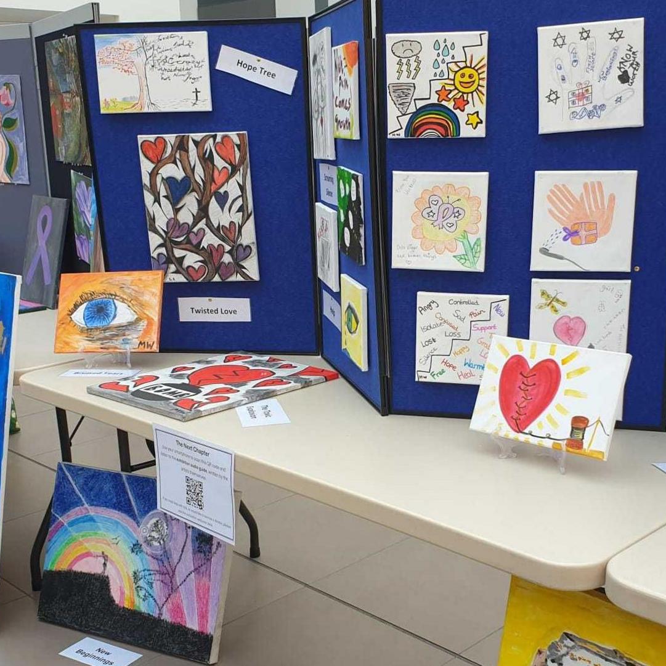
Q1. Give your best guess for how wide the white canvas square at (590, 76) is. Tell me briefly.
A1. 0.22 m, roughly.

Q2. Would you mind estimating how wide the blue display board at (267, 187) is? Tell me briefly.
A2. Somewhere near 0.50 m.

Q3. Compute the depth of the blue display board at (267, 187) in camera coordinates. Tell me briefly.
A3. I'd say 2.51 m.

